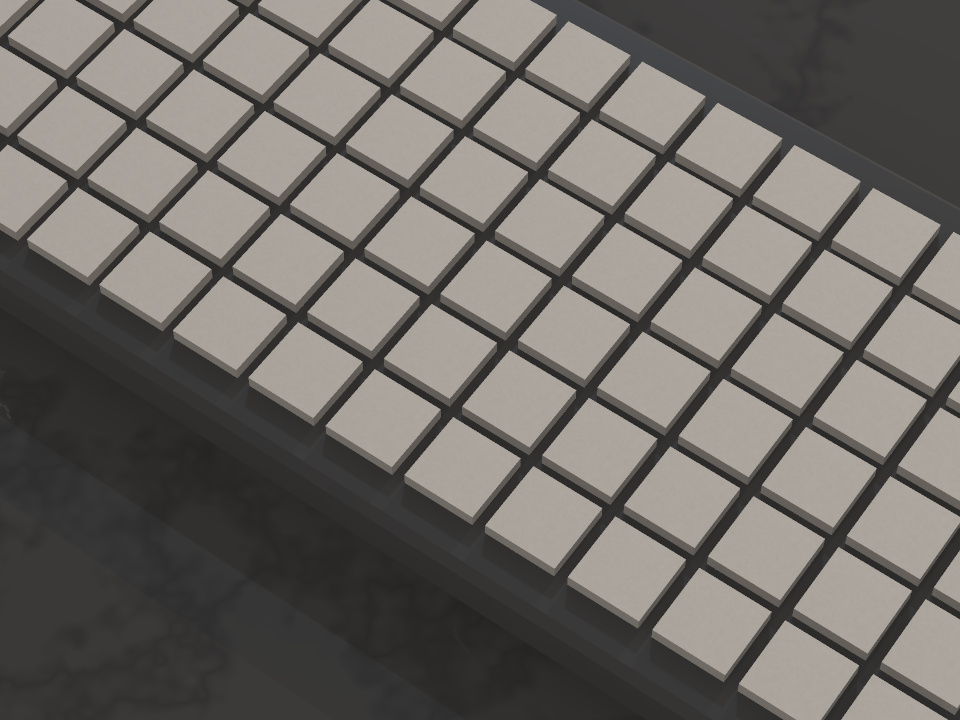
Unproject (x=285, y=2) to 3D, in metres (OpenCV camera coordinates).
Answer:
(-0.042, -0.077, 0.581)

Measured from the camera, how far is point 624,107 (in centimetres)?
56.6

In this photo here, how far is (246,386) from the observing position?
532 millimetres

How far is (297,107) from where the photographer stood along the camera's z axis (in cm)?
56.6

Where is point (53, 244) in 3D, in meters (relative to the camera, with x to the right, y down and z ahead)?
(-0.086, -0.023, 0.546)

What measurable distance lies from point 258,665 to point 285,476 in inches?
1.51

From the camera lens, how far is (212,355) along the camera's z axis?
532mm

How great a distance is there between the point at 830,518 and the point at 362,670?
0.094 meters

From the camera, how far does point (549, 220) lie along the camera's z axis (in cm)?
55.0

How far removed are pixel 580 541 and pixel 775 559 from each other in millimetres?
37

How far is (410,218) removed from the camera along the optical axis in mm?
550

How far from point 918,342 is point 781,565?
0.058 meters

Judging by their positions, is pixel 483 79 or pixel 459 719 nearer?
pixel 459 719

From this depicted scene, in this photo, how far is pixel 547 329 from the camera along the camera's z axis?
0.536 metres

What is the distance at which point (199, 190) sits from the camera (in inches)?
21.80

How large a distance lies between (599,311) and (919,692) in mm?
100

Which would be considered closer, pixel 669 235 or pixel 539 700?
pixel 539 700

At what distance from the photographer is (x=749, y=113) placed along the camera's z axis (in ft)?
1.866

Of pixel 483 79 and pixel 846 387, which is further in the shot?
pixel 483 79

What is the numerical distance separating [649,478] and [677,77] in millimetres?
101

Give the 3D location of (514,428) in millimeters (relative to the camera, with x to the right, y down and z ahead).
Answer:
(7, 13, 523)
